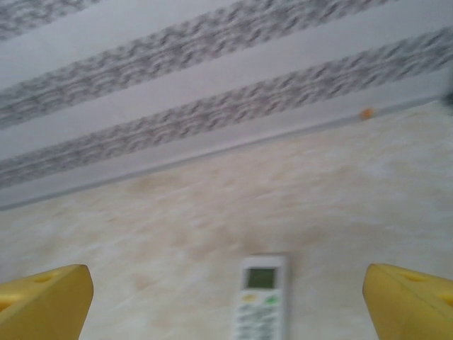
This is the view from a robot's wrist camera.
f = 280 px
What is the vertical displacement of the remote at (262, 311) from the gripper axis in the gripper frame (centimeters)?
18.1 cm down
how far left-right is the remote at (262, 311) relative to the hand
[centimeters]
3.7 cm to the right
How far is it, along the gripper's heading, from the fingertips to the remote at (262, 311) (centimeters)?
12.7 cm
